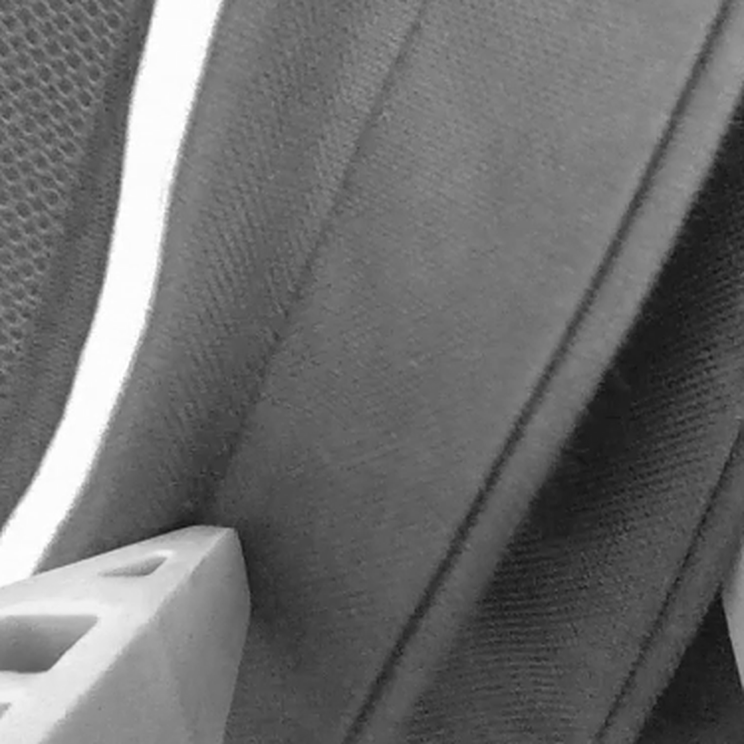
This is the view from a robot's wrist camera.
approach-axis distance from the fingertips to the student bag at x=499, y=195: 0.8 cm
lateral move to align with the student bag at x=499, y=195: 0.2 cm right
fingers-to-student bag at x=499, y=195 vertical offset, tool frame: 4.3 cm up
